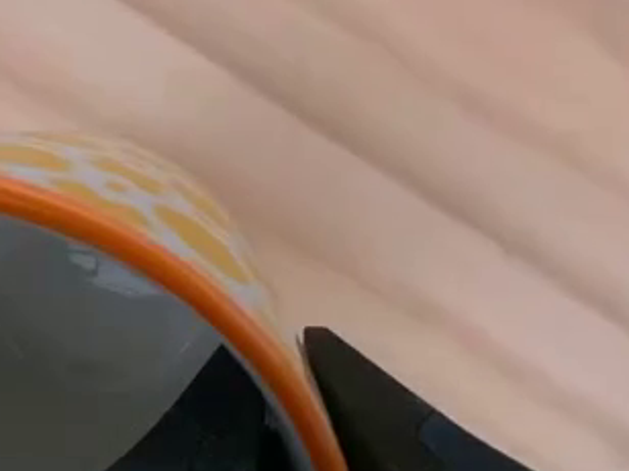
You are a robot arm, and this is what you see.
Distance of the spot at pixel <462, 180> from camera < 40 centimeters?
Yes.
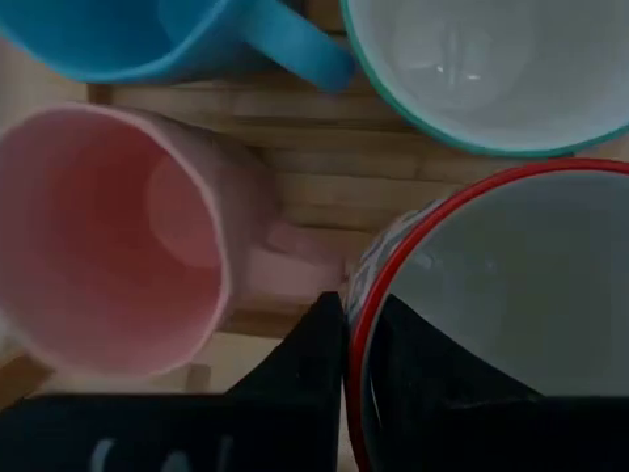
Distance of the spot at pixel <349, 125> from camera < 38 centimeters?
Yes.
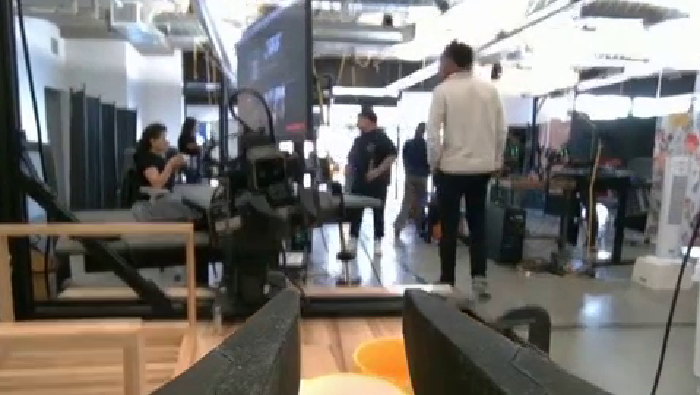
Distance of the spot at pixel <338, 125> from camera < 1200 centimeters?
Yes.
